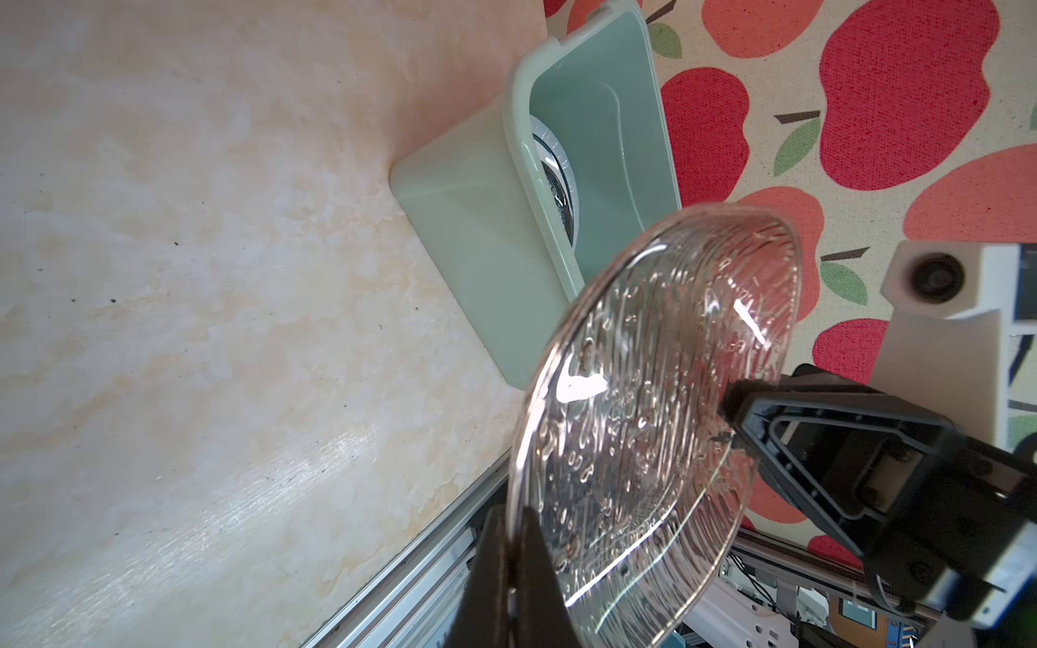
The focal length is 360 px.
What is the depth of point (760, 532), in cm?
65.6
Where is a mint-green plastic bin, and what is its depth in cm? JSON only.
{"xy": [470, 187], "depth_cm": 27.7}
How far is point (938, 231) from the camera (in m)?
0.409
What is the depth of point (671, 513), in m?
0.167
